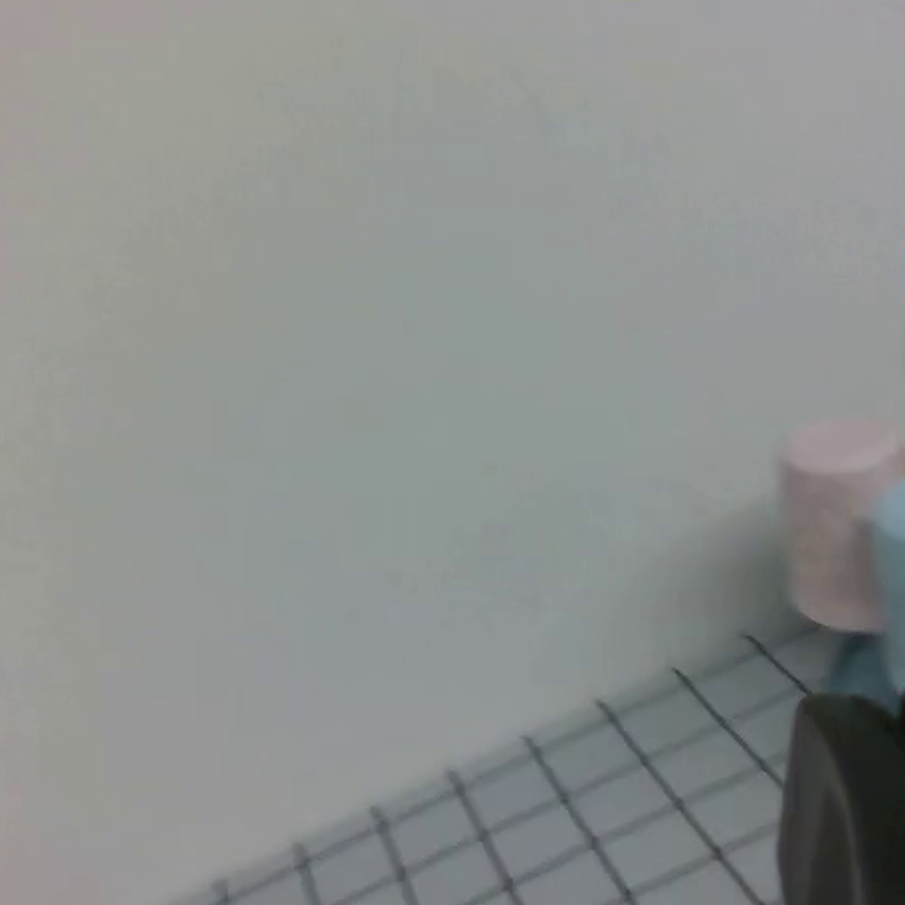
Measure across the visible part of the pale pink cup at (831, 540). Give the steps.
Physical span ≈ 10.4 cm
Opposite edges: (815, 620), (857, 418)
Span in pixels = √((857 − 815)² + (620 − 418)²) = 206 px
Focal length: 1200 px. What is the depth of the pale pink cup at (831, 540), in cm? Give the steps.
Depth = focal length × physical span ÷ span in pixels = 1200 × 10.4 ÷ 206 = 60.6 cm
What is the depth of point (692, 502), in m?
0.698
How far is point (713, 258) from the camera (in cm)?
65.2
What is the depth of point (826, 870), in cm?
10.1
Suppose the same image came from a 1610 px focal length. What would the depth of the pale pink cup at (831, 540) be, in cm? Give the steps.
Depth = focal length × physical span ÷ span in pixels = 1610 × 10.4 ÷ 206 = 81.3 cm
